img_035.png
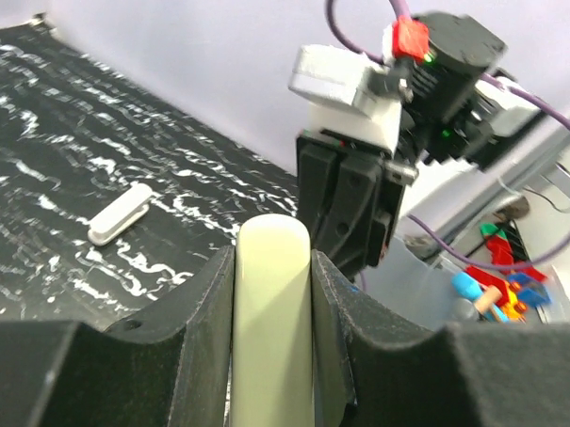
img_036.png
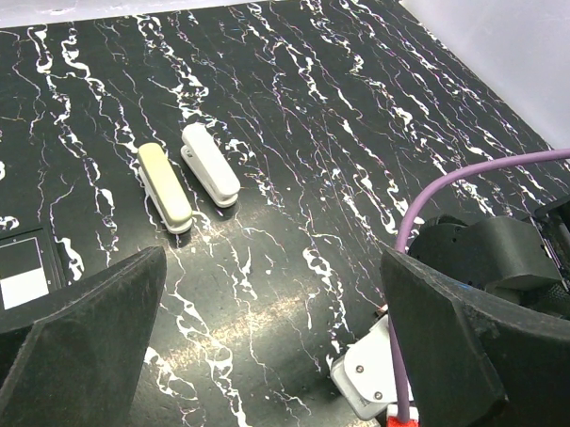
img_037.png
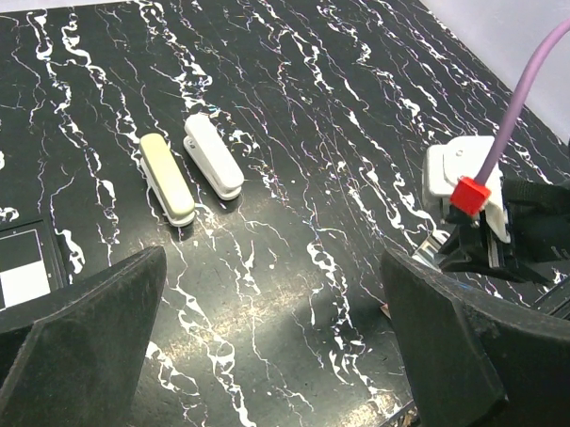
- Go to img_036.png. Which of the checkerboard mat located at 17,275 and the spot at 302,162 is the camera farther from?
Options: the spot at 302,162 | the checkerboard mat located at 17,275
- the spot at 302,162
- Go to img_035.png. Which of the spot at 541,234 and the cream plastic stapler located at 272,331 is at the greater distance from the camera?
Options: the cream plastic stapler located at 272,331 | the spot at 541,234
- the spot at 541,234
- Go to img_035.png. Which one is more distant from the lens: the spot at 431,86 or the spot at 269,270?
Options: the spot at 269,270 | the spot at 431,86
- the spot at 431,86
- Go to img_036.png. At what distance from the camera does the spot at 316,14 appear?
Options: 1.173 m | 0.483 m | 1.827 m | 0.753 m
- 0.753 m
